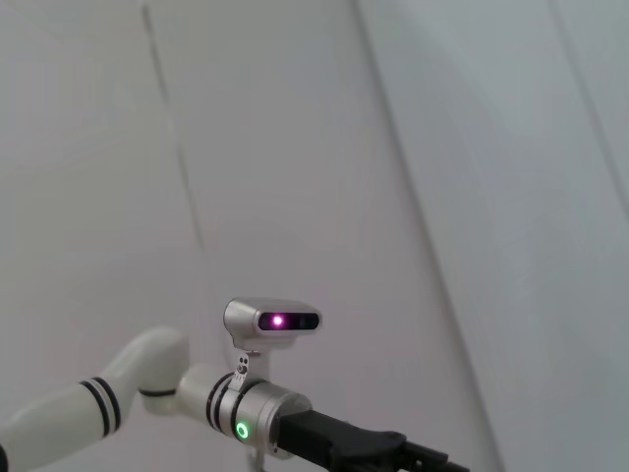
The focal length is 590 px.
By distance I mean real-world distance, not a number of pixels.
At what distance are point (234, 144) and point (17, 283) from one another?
1.155 feet

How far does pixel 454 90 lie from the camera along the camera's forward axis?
32.03 inches

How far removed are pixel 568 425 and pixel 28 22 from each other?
2.967 ft

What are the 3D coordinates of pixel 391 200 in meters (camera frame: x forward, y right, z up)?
(0.955, 0.113, 0.061)

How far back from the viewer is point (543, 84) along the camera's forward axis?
66.6 centimetres

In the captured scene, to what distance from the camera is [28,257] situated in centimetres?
78.9

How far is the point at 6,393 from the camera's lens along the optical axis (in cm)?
74.8

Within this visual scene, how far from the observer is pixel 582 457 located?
733 millimetres

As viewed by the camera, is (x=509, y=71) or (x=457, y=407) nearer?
(x=509, y=71)

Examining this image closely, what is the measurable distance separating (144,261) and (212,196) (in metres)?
0.134

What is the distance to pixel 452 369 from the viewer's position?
3.044ft

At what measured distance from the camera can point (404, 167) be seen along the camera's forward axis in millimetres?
960

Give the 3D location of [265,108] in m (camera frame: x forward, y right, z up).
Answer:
(0.924, -0.086, 0.201)

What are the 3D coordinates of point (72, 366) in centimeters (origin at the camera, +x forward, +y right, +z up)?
(77.7, -32.2, -16.6)

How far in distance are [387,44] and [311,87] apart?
13.6 centimetres

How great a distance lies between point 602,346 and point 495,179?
24.0cm

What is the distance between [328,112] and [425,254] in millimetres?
274

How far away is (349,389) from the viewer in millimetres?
876

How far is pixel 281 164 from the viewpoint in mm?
914
